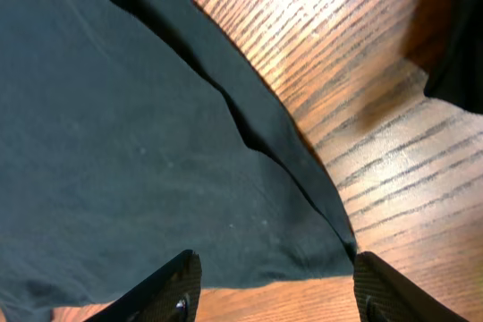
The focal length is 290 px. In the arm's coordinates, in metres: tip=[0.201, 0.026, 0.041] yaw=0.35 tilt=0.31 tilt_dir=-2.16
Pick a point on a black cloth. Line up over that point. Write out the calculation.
Black cloth: at (155, 164)
Spot straight below the gripper: (304, 175)
Gap right in the image ≈ -0.083 m
Gap up in the image ≈ -0.010 m, after correcting for the viewing angle (in raw pixels, the point is above the landing spot)
Image right, in the arm's axes = (cos(yaw), sin(yaw)) = (cos(0.35), sin(0.35)) = (0.939, 0.343)
Image up, in the arm's axes = (-sin(yaw), cos(yaw)) = (-0.343, 0.939)
Move = gap right * image right + gap up * image up = -0.083 * (0.939, 0.343) + (-0.010) * (-0.343, 0.939) = (-0.075, -0.038) m
Target = tip + move = (0.201, 0.026) + (-0.075, -0.038) = (0.126, -0.012) m
Distance to move = sqrt((-0.075)^2 + (-0.038)^2) = 0.084 m
Lined up to begin with (within 0.02 m)? 0.084 >= 0.02, so no
